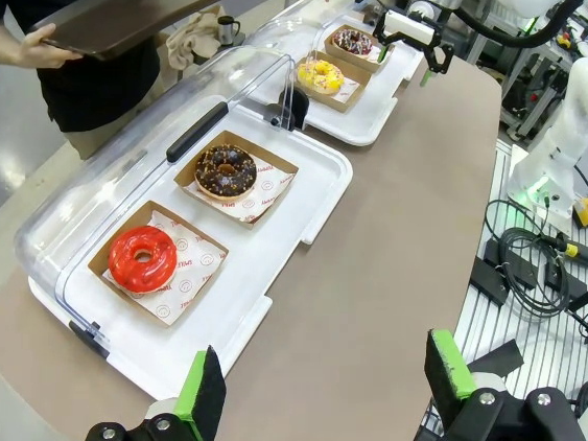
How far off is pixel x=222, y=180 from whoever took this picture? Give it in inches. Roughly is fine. It's roughly 21 in from the lens.
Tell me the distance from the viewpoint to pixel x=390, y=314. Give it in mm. 505 mm.
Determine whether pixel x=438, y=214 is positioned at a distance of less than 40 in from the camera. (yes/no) Yes.
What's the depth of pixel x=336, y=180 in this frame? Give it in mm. Roughly 589 mm.
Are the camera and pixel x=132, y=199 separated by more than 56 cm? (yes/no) No.
